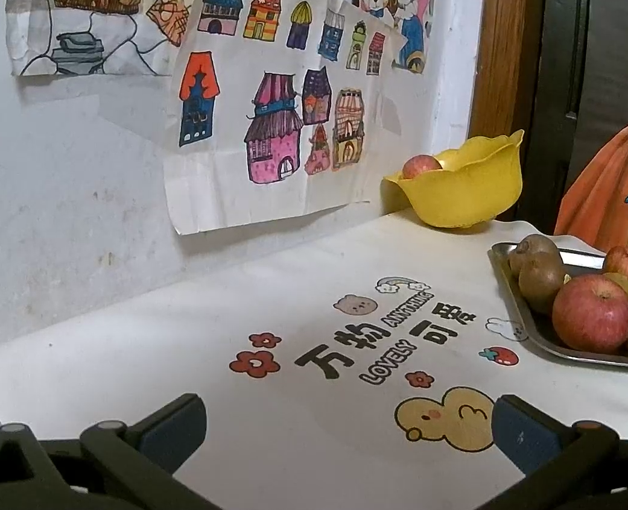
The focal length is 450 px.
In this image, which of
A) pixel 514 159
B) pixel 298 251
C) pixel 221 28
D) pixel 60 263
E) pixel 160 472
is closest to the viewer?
pixel 160 472

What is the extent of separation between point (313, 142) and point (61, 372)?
35.0cm

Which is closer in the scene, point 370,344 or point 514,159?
point 370,344

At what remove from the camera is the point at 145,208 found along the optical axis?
0.342 m

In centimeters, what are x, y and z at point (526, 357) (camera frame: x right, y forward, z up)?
(16.3, 30.9, -7.7)

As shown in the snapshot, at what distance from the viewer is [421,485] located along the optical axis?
188 millimetres

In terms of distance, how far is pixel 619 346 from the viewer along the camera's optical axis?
294 millimetres

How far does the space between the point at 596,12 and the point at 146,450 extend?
1117 millimetres

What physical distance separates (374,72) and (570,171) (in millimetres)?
589

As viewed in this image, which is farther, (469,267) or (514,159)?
(514,159)

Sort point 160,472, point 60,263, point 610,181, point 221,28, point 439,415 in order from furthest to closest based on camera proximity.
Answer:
point 610,181 → point 221,28 → point 60,263 → point 439,415 → point 160,472

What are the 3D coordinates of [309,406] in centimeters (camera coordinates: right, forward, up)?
(-0.3, 24.3, -8.5)

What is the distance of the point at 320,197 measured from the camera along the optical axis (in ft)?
1.714

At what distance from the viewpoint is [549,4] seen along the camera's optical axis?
790 millimetres

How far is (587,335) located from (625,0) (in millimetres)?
919

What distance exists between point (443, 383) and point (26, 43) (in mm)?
351

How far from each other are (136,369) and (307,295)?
6.66 inches

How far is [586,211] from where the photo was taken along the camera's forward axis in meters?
0.897

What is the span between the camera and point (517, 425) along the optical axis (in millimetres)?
111

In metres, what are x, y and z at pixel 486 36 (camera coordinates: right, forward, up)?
(0.302, 0.699, 0.403)

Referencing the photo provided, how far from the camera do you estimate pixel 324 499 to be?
0.179m

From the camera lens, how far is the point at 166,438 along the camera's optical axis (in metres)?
0.106
